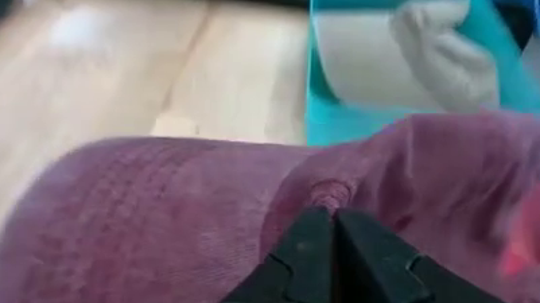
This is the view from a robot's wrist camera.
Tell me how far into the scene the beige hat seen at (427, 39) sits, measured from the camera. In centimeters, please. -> I'd say 36 centimeters.
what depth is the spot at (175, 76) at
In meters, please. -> Estimated at 0.41 meters.
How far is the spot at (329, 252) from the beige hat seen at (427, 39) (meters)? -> Looks like 0.33 meters.
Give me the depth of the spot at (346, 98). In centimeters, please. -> 35 centimeters, roughly.
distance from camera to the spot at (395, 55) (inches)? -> It's 14 inches away.
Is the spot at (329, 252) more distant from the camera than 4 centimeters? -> yes
